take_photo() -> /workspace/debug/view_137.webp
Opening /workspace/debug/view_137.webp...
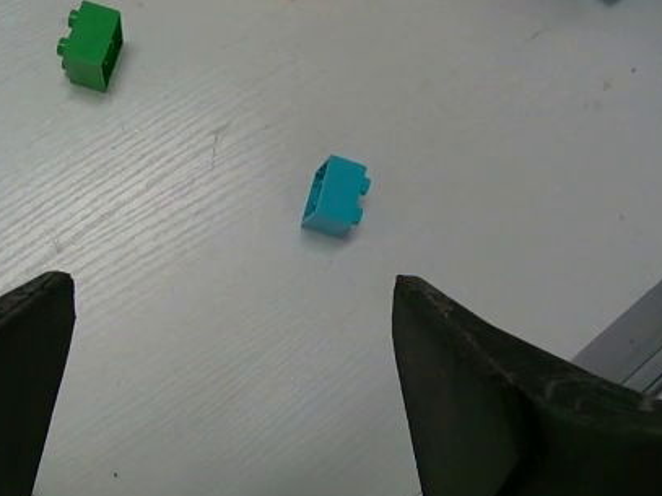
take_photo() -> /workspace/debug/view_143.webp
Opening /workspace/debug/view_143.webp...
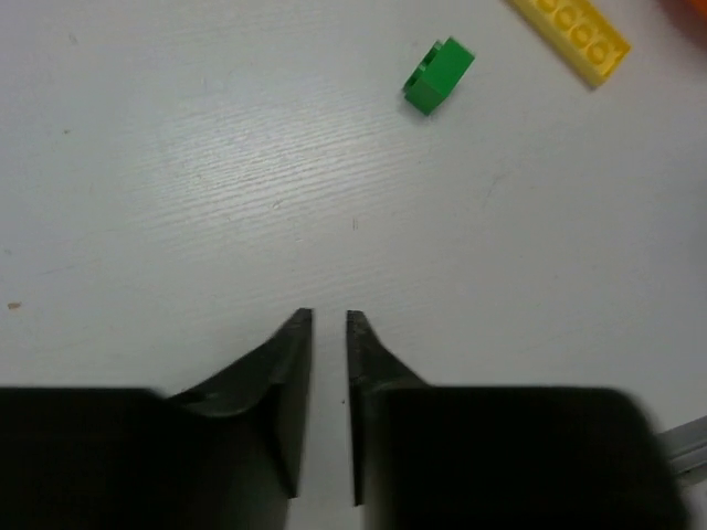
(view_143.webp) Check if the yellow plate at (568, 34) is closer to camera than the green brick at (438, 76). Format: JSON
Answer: {"answer": false}
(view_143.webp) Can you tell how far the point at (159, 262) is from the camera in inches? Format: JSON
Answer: {"answer_in": 9.9}
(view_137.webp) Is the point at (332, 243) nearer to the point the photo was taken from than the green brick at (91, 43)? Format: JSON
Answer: {"answer": false}
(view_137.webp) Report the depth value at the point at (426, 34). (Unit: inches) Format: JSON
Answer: {"answer_in": 14.7}
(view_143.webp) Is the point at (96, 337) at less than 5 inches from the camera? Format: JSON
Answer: {"answer": false}
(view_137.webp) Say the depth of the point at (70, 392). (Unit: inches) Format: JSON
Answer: {"answer_in": 11.5}
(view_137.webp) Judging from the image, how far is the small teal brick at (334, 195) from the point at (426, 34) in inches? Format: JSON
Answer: {"answer_in": 5.1}
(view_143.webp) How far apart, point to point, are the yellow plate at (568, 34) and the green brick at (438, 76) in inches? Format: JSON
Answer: {"answer_in": 4.4}
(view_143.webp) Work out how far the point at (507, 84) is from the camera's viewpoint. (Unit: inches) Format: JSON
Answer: {"answer_in": 11.2}
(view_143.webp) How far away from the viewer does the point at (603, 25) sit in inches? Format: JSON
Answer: {"answer_in": 11.1}
